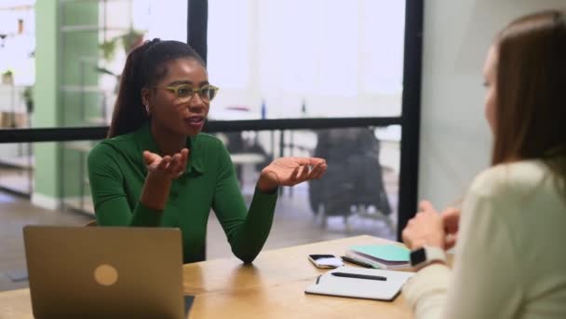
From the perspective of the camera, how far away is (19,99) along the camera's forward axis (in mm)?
2672

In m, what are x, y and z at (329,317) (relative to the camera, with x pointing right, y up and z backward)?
(0.10, -0.33, -1.49)

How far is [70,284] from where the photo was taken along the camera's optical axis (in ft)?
4.41

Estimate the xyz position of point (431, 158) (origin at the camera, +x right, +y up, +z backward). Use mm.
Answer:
(805, 8, -3881)

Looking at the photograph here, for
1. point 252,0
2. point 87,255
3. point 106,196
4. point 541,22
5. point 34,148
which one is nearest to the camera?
point 541,22

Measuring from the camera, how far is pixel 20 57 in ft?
8.82

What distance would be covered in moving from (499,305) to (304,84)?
2646mm

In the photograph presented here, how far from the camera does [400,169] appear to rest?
391cm

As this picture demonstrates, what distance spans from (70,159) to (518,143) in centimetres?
259

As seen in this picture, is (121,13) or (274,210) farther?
(121,13)

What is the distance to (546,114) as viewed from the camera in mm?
1030

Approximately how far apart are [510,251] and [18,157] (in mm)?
2208

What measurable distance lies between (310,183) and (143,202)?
210 centimetres

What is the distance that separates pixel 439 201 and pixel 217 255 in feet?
4.17

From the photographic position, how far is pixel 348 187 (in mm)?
3912

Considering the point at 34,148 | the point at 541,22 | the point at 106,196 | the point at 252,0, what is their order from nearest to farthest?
1. the point at 541,22
2. the point at 106,196
3. the point at 34,148
4. the point at 252,0

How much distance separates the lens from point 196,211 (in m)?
2.08

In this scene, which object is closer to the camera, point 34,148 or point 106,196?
point 106,196

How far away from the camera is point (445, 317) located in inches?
42.8

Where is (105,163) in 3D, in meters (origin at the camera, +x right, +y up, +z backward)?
(-0.49, -0.01, -1.98)

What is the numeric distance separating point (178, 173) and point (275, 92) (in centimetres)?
183

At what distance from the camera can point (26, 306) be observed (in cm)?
154
